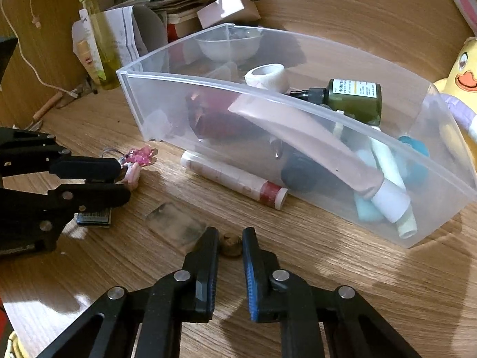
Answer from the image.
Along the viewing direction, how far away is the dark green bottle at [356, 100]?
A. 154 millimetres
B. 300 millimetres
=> A. 154 millimetres
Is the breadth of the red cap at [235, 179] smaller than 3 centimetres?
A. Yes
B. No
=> A. Yes
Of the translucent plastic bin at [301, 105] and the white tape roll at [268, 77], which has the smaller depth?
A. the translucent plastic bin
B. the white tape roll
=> A. the translucent plastic bin
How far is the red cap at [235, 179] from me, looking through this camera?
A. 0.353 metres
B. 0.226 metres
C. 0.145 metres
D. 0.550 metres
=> C. 0.145 metres
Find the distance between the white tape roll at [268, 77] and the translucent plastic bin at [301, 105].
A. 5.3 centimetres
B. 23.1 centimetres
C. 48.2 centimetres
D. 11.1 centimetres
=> D. 11.1 centimetres
